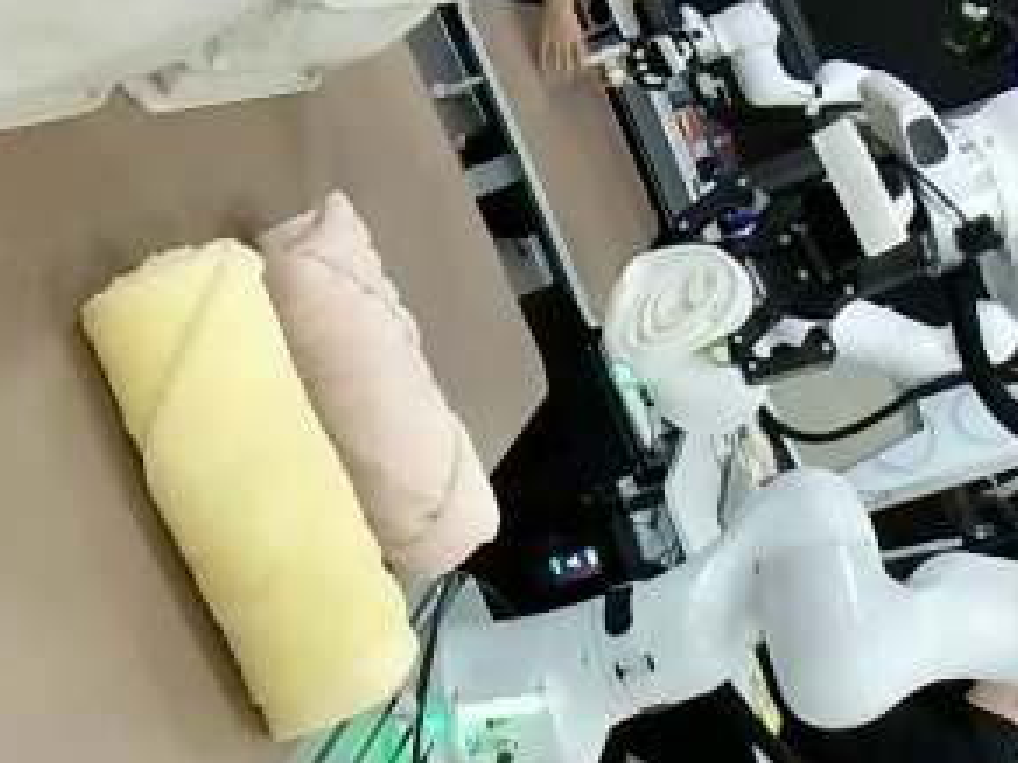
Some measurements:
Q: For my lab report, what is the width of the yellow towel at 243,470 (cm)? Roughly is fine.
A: 8 cm wide.
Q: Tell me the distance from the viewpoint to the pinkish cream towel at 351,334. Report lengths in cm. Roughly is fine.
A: About 67 cm from the camera.
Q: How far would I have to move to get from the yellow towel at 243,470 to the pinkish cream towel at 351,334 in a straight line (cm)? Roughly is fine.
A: Around 17 cm, point to point.
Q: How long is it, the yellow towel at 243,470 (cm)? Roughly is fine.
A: close to 21 cm
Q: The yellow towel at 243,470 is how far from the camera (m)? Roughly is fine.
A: About 0.52 m.
